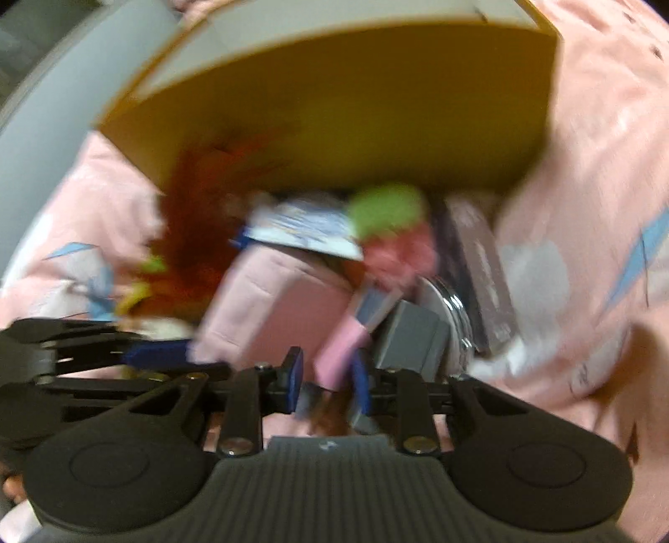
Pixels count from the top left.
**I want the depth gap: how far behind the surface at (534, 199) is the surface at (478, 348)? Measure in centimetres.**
2.7 cm

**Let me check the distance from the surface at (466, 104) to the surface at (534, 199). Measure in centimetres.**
6.4 cm

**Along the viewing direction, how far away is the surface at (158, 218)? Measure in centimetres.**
24.3 cm

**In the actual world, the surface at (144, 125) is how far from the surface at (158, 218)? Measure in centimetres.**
9.8 cm

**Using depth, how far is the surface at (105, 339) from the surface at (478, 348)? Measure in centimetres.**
22.1 cm

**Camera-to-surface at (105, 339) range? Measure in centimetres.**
15.1 cm

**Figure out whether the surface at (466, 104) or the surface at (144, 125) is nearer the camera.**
The surface at (466, 104)

